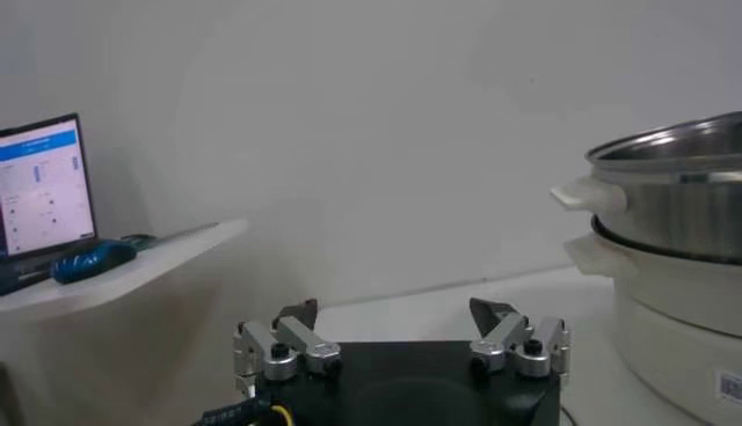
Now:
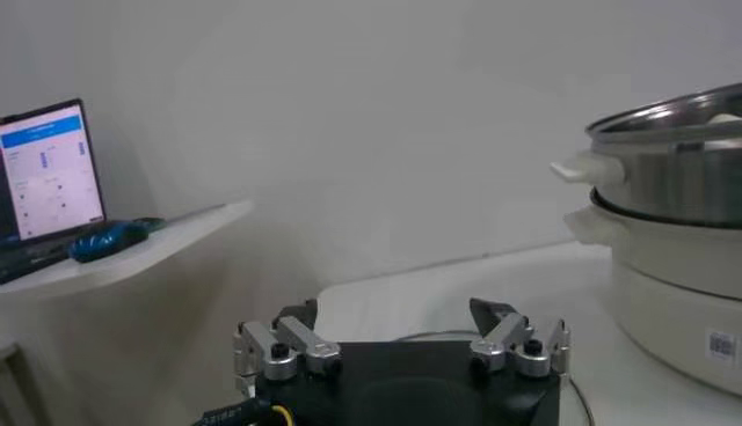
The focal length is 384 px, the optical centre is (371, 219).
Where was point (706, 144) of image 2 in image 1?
[711, 175]
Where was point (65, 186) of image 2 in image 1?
[57, 201]
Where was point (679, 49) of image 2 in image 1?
[678, 75]
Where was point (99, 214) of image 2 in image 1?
[90, 230]
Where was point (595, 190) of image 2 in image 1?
[596, 218]
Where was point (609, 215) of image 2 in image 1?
[610, 245]
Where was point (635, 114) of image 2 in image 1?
[638, 139]
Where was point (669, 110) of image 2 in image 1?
[672, 136]
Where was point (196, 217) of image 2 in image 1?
[188, 235]
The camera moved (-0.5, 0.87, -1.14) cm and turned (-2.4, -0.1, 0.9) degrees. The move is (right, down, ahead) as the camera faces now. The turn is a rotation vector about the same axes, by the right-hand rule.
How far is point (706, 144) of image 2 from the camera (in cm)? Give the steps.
Same point in image 1: (711, 175)
Lens distortion: small
Corrected for the turn = (711, 175) rotated by (2.4, 0.1, -0.9) degrees = (713, 153)
Parallax in y = 153 - 144 = 9 px, too small to triangulate
Depth ≈ 25.1 cm
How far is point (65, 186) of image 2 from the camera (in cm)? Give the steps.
Same point in image 1: (57, 201)
Lens distortion: small
Corrected for the turn = (57, 201) rotated by (2.4, 0.1, -0.9) degrees = (57, 190)
Parallax in x = 57 - 65 = -8 px, too small to triangulate
Depth ≈ 70.2 cm
